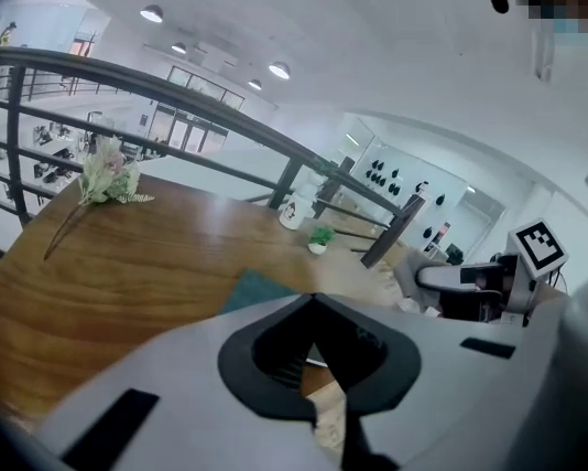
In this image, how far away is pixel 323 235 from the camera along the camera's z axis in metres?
0.523

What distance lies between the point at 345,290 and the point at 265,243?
268 millimetres

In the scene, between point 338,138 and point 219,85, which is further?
point 219,85

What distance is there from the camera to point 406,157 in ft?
10.822

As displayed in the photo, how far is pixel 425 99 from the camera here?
135.8 cm

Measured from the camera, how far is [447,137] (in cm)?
133.7

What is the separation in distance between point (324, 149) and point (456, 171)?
2961 millimetres

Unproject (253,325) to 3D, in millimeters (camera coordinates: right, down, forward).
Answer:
(-19, 43, 76)

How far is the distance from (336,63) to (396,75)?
1.569 metres

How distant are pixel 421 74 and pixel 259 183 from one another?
9.559 feet

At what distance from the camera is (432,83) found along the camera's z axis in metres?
1.233

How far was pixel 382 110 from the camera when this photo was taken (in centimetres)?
186.5

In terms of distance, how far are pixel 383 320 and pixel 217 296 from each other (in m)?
0.282

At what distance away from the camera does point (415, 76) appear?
1388mm

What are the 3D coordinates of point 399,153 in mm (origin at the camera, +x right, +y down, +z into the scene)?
(2703, -2067, 3455)

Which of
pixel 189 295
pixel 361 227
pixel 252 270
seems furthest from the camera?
pixel 361 227

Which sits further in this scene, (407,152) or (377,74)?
(407,152)

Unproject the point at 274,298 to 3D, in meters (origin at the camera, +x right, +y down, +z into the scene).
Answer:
(-0.039, 0.124, 0.324)

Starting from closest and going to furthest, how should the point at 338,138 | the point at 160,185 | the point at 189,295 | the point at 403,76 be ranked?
the point at 189,295
the point at 160,185
the point at 403,76
the point at 338,138

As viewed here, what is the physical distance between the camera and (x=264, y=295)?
321 millimetres

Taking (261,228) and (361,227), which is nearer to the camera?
(261,228)

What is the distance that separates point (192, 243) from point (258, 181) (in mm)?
481

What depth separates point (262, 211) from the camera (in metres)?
0.623
